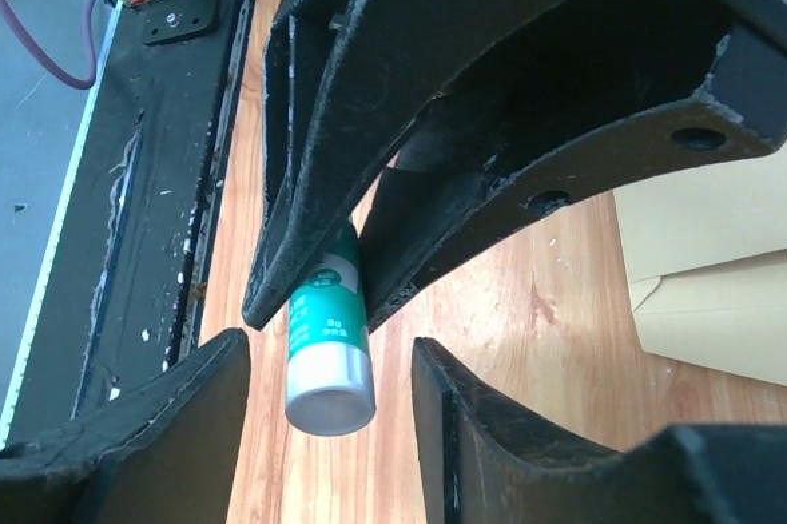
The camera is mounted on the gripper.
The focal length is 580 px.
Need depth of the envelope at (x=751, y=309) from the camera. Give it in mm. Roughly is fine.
255mm
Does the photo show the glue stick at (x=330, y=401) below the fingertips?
yes
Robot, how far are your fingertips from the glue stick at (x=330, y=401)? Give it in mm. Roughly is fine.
30mm
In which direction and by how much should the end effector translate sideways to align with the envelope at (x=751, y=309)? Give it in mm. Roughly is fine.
right 185mm
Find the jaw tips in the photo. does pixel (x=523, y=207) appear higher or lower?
higher
